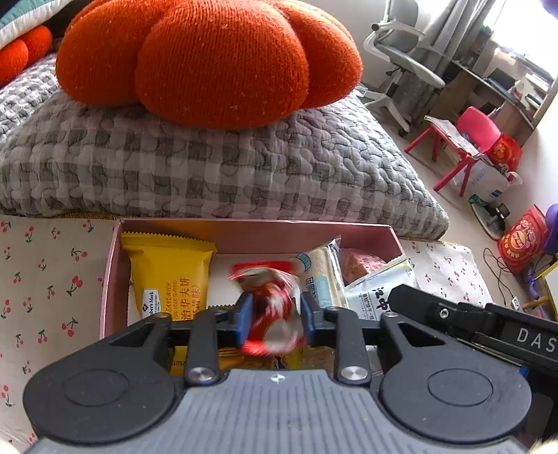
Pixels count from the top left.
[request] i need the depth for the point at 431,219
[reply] Approx. 0.321 meters
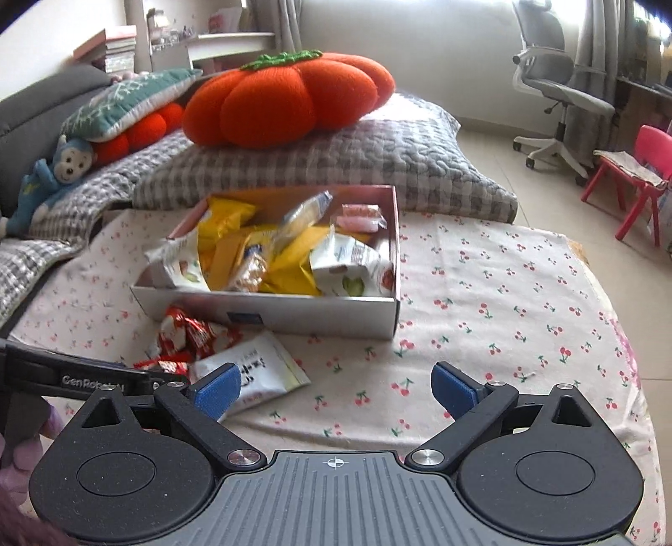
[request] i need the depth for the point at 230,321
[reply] Approx. 0.262 meters
